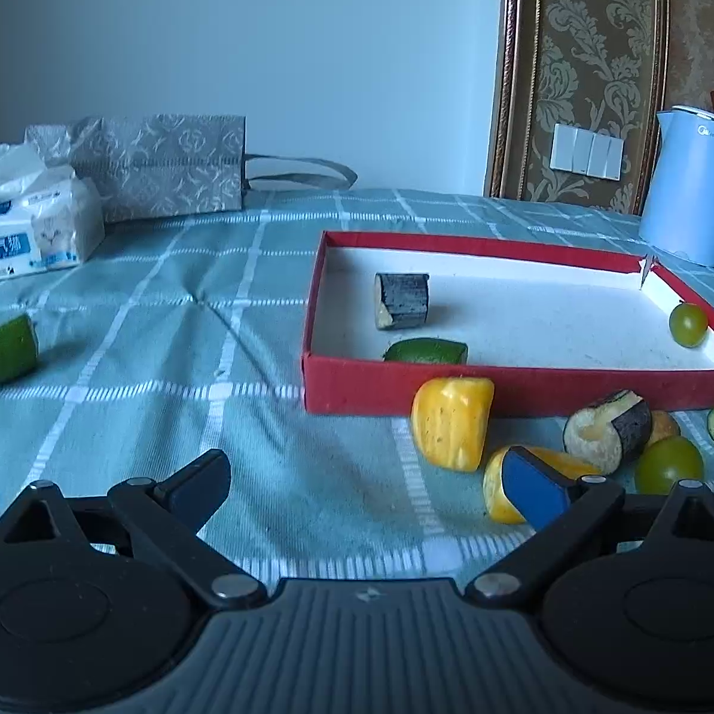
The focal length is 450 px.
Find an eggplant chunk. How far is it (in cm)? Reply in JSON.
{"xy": [402, 301], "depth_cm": 26.8}
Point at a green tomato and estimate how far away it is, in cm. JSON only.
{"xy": [687, 323], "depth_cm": 28.4}
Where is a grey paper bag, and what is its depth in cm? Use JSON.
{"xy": [156, 166], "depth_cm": 45.5}
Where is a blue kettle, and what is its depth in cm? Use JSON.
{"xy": [698, 184], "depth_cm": 48.8}
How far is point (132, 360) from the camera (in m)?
0.24
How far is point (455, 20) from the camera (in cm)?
62.4
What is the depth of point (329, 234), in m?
0.35
